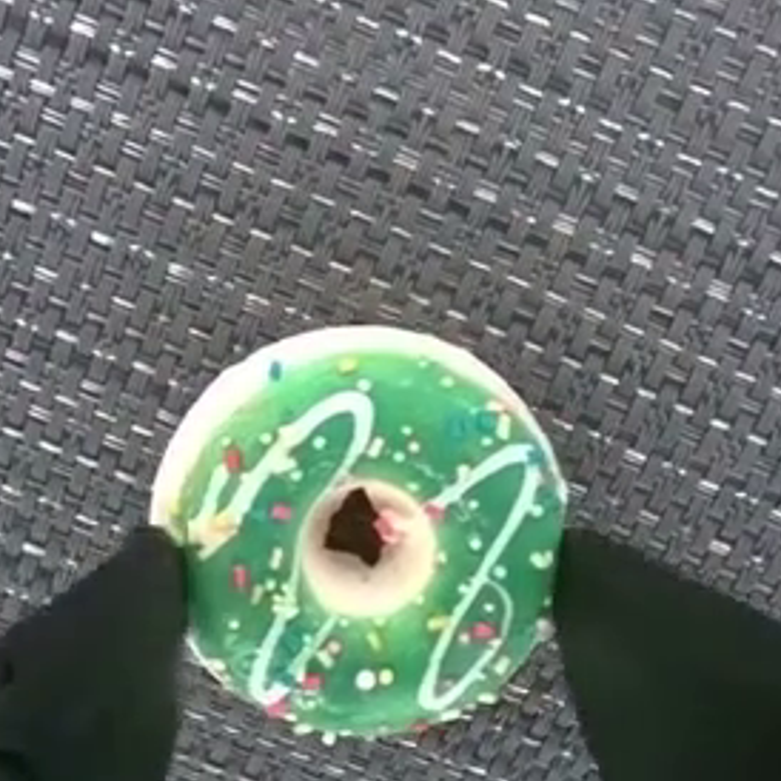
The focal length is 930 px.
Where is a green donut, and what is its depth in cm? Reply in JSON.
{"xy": [357, 488], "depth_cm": 9.9}
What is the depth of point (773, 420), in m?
0.113
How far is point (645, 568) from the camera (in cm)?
9.3
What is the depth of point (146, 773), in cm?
8.8
